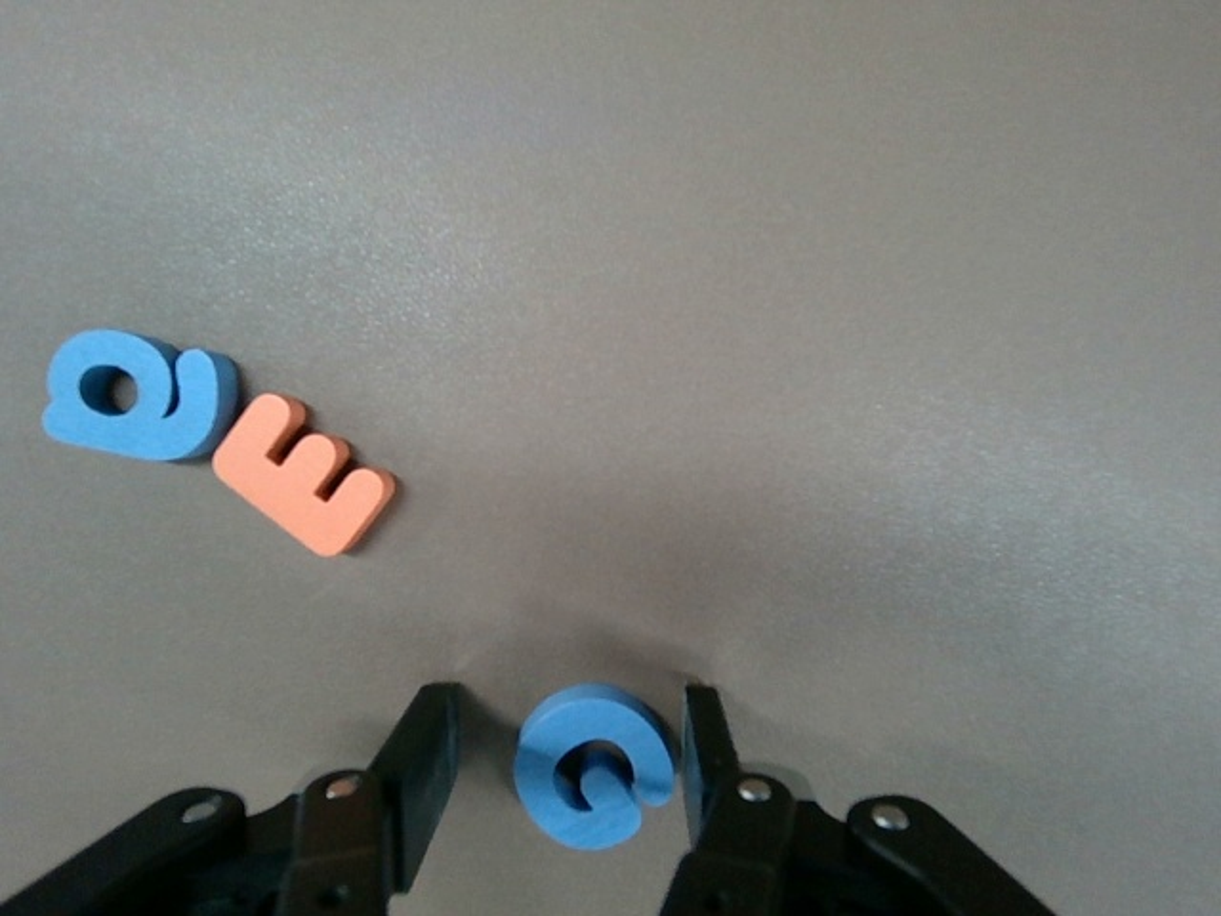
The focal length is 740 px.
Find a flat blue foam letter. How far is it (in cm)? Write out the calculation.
Location: (594, 766)
Edge pixels: (534, 822), (647, 709)
Span in the image = √((647 - 534)² + (822 - 709)²) = 160 px
Actual span ≈ 3.3 cm
Distance = focal length × actual span / span in the image = 740 × 3.3 / 160 = 15.3 cm
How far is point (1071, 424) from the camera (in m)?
0.153
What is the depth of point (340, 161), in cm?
14.7
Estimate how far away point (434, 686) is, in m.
0.154
